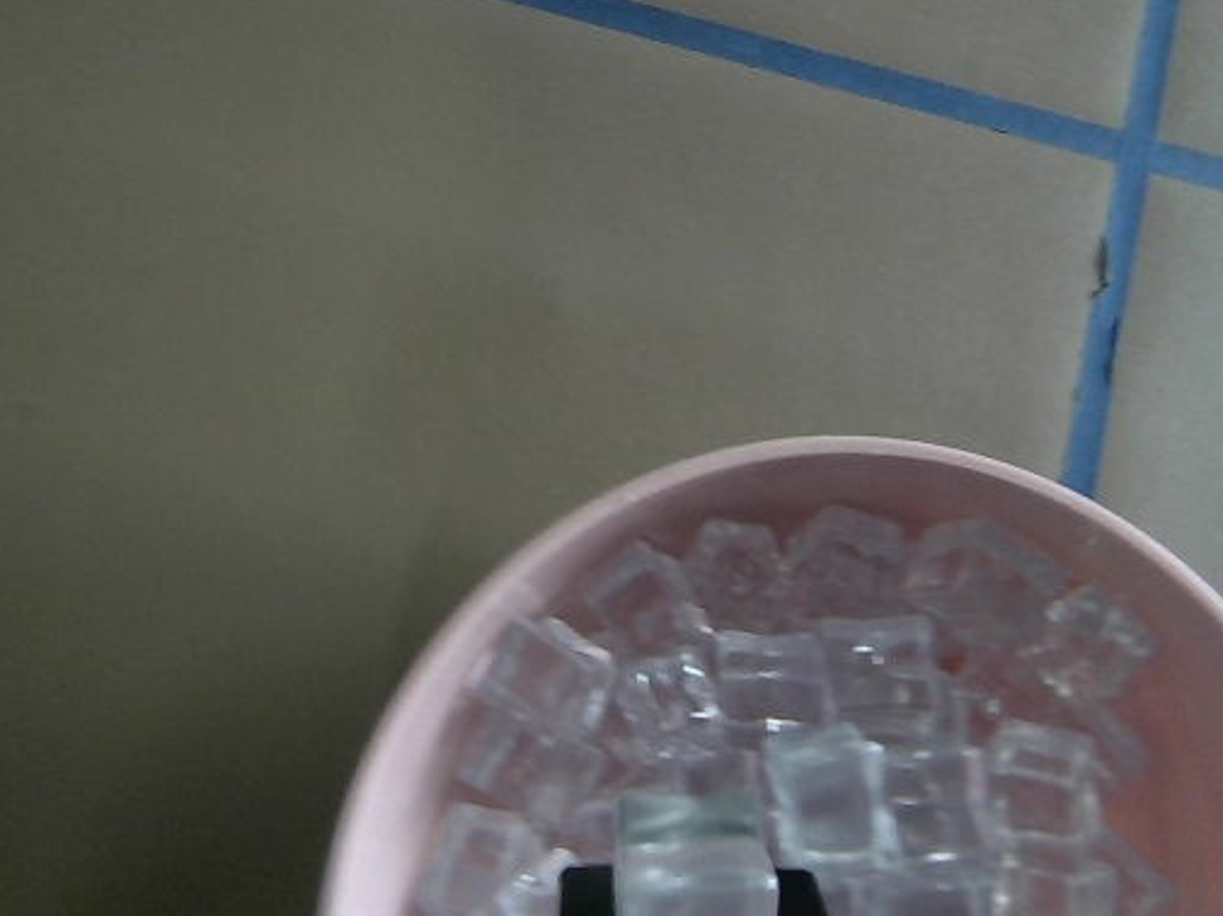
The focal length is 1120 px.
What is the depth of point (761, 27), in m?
0.336
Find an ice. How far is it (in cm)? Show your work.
Location: (730, 563)
Edges: (733, 522), (733, 628)
Apparent size = 628 - 522 = 106 px
Physical size: about 2.5 cm
Distance = focal length * physical size / apparent size = 1120 * 2.5 / 106 = 26.4 cm
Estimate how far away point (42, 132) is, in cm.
32.0
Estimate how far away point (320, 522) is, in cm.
30.9
